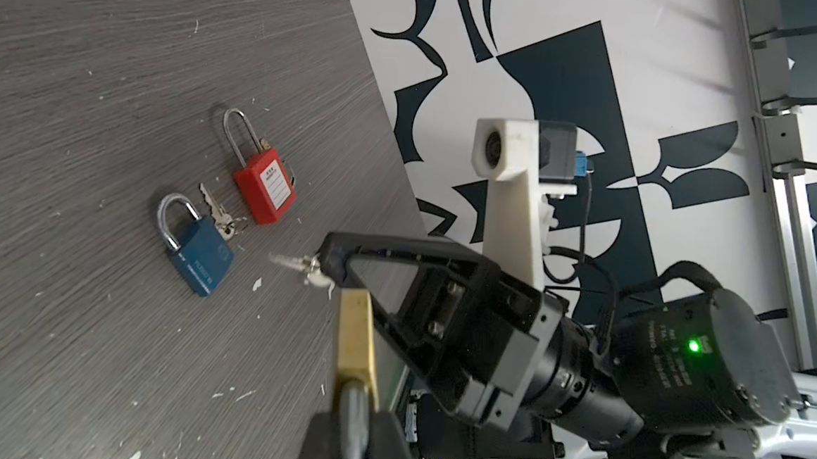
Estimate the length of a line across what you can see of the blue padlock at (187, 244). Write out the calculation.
Physical size ≈ 3.5 cm
Opposite edges: (169, 256), (216, 226)
Size in pixels = sqrt((216 - 169)^2 + (256 - 226)^2) = 56 px
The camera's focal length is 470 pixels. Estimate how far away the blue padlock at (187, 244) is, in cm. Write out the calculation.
Depth = focal length * physical size / size in pixels = 470 * 3.5 / 56 = 29.4 cm
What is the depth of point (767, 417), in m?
0.202
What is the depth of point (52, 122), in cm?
24.9
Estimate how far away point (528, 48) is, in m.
0.648
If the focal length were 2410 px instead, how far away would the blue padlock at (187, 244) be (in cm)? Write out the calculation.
Depth = focal length * physical size / size in pixels = 2410 * 3.5 / 56 = 150.6 cm
